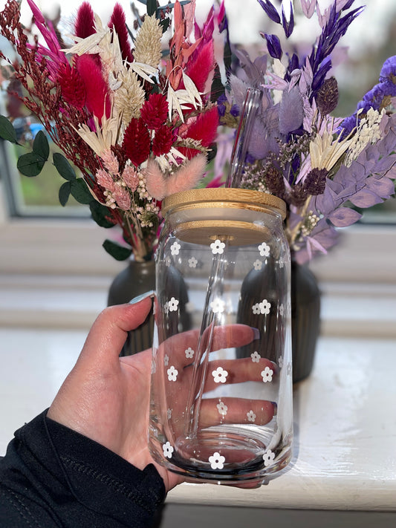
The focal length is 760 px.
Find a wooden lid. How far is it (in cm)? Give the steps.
Location: (224, 199)
Opposite edges: (165, 199), (285, 203)
Apparent size = sqrt((285 - 165)^2 + (203 - 199)^2) = 120 px
Real size ≈ 6.2 cm
Distance from the camera = focal length * real size / apparent size = 760 * 6.2 / 120 = 39.3 cm
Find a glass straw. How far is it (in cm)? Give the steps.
Location: (218, 266)
Opposite edges: (188, 435), (250, 88)
Apparent size = sqrt((250 - 188)^2 + (435 - 88)^2) = 352 px
Real size ≈ 19.7 cm
Distance from the camera = focal length * real size / apparent size = 760 * 19.7 / 352 = 42.5 cm
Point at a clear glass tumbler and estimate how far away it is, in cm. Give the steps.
Location: (223, 338)
Opposite edges: (223, 188), (223, 483)
Apparent size = 483 - 188 = 295 px
Real size ≈ 16.3 cm
Distance from the camera = focal length * real size / apparent size = 760 * 16.3 / 295 = 42.0 cm
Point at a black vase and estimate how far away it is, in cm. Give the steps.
Location: (298, 315)
Opposite edges: (270, 268), (304, 378)
Apparent size = sqrt((304 - 270)^2 + (378 - 268)^2) = 115 px
Real size ≈ 8.1 cm
Distance from the camera = focal length * real size / apparent size = 760 * 8.1 / 115 = 53.5 cm
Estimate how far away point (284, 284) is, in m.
0.429
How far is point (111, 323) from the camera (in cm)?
44.8
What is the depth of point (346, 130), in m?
0.454
